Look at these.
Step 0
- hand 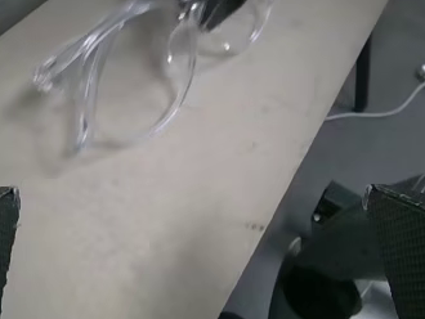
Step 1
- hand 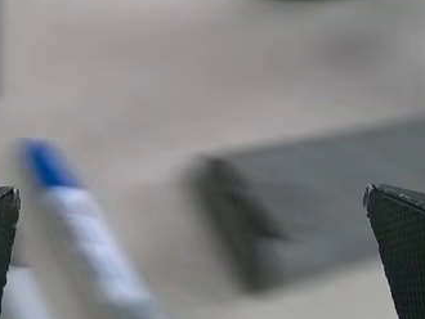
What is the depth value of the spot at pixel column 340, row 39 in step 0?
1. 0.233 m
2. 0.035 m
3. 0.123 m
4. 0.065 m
1
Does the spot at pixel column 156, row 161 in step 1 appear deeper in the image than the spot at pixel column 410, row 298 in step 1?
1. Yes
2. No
1
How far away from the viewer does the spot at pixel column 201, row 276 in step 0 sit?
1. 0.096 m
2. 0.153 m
2
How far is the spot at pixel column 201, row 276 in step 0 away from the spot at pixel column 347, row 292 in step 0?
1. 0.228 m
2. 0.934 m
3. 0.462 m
3
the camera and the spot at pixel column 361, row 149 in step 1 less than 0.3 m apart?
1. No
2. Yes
2
